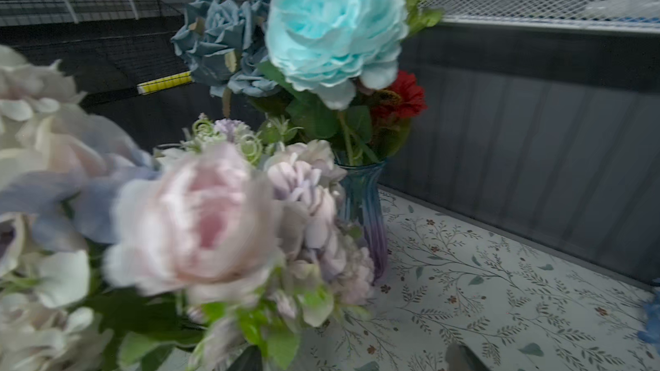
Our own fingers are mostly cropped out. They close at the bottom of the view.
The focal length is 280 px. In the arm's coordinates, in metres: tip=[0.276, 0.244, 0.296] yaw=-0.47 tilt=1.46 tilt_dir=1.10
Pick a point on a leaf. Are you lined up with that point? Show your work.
Leaf: at (369, 369)
Where the gripper would land if lowered vertically: below the picture
Error right in the picture ~ 0.015 m
Error up in the picture ~ 0.142 m
Picture right, in the arm's axes = (cos(yaw), sin(yaw)) = (cos(-0.47), sin(-0.47)) = (0.892, -0.453)
Picture up, in the arm's axes = (-sin(yaw), cos(yaw)) = (0.453, 0.892)
Move = error right * picture right + error up * picture up = 0.015 * (0.892, -0.453) + 0.142 * (0.453, 0.892) = (0.078, 0.120) m
Goal = tip + move = (0.276, 0.244) + (0.078, 0.120) = (0.354, 0.364) m
Distance to move = sqrt(0.078**2 + 0.120**2) = 0.143 m
Lined up (within 0.02 m)? 0.143 >= 0.02, so no
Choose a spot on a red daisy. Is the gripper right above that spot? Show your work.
Red daisy: at (402, 100)
Where the gripper would land if lowered vertically: below the picture
Error right in the picture ~ 0.057 m
Error up in the picture ~ 0.286 m
Picture right, in the arm's axes = (cos(yaw), sin(yaw)) = (cos(-0.47), sin(-0.47)) = (0.892, -0.453)
Picture up, in the arm's axes = (-sin(yaw), cos(yaw)) = (0.453, 0.892)
Move = error right * picture right + error up * picture up = 0.057 * (0.892, -0.453) + 0.286 * (0.453, 0.892) = (0.180, 0.229) m
Goal = tip + move = (0.276, 0.244) + (0.180, 0.229) = (0.456, 0.473) m
Distance to move = sqrt(0.180**2 + 0.229**2) = 0.291 m
Lined up (within 0.02 m)? 0.291 >= 0.02, so no
